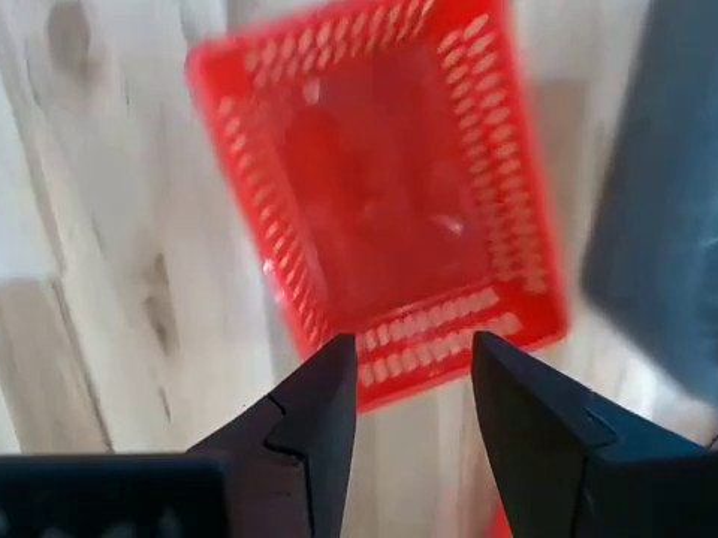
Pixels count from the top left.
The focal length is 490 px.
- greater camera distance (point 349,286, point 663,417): point 663,417
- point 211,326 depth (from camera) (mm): 249
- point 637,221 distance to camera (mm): 261
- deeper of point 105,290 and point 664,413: point 664,413
